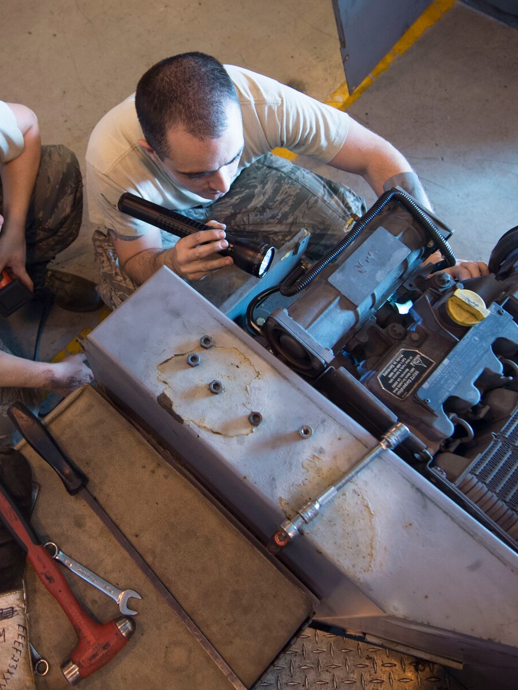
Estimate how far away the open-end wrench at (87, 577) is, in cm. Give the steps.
Edge pixels: (45, 543), (139, 599)
Real size across the line of sight ≈ 19.5 cm
Size in pixels = √((139 − 45)² + (599 − 543)²) = 109 px
Focal length ≈ 660 px
Depth = focal length × real size / size in pixels = 660 × 19.5 / 109 = 118.1 cm
